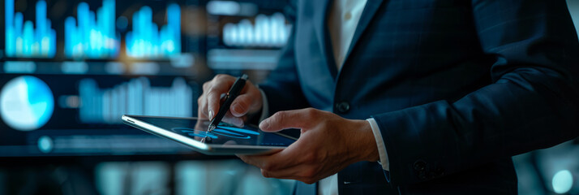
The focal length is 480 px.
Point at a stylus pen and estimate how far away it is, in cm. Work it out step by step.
Position in the image: (228, 101)
Opposite edges: (209, 131), (245, 74)
Size in pixels = sqrt((245 - 209)^2 + (131 - 74)^2) = 67 px
True size: about 10.2 cm
Depth = focal length * true size / size in pixels = 480 * 10.2 / 67 = 73.1 cm
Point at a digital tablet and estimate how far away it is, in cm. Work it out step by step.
Position in the image: (212, 139)
Opposite edges: (122, 121), (293, 142)
Size in pixels = sqrt((293 - 122)^2 + (142 - 121)^2) = 172 px
True size: about 21.7 cm
Depth = focal length * true size / size in pixels = 480 * 21.7 / 172 = 60.6 cm
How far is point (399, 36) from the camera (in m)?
0.692
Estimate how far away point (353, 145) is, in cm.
59.1
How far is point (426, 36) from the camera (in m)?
0.683
